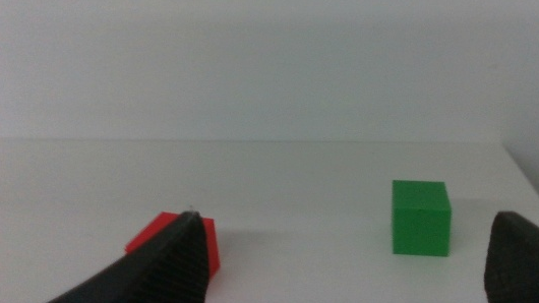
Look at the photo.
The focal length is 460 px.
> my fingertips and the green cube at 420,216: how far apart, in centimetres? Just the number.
30.1
